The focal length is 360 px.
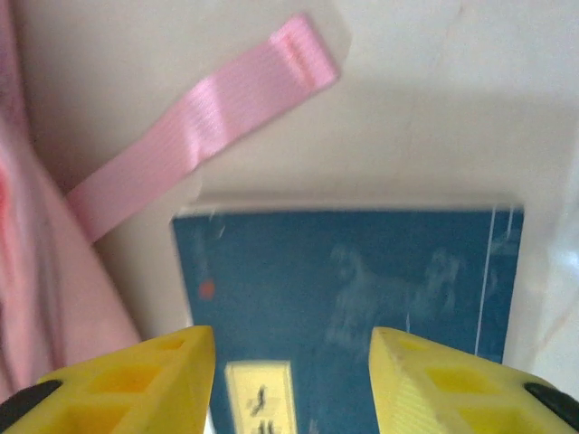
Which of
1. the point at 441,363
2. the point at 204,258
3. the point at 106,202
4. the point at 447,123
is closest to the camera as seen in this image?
the point at 441,363

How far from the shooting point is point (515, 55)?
0.11 m

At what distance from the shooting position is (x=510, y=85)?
0.11 m

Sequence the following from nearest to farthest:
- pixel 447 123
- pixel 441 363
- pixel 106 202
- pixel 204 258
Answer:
pixel 441 363 < pixel 447 123 < pixel 204 258 < pixel 106 202

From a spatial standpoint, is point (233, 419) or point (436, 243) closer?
point (436, 243)

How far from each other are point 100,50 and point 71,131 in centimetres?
4.3

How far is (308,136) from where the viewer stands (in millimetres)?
137

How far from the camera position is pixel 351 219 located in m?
0.13

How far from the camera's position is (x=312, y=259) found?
0.14 m

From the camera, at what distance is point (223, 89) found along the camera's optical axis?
136 mm

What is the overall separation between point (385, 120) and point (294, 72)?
0.04 metres

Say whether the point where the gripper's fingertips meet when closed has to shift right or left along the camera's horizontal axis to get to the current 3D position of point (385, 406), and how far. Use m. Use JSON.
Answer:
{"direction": "right", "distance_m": 0.021}

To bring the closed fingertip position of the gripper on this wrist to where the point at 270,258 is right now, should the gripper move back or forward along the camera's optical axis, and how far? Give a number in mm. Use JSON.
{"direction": "forward", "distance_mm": 48}

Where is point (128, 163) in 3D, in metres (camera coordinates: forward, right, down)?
(0.163, -0.073, -0.024)

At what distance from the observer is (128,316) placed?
0.20m

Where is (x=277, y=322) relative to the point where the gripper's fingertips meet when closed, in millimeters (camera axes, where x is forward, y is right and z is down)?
(58, -6, 11)

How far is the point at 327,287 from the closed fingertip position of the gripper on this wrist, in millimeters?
51

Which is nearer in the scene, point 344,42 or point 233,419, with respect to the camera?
point 344,42

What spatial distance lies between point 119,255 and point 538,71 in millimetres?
196

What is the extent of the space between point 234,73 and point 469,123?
8.6 cm

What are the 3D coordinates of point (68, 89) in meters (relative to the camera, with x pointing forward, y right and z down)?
(0.160, -0.100, -0.057)

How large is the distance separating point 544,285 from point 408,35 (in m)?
0.10

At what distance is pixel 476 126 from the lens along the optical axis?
120 mm

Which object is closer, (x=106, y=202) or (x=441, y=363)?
(x=441, y=363)

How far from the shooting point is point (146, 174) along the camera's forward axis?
0.16 metres

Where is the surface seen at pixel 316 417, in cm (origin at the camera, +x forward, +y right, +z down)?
(16.8, 1.4, 9.7)

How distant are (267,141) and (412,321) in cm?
9.2
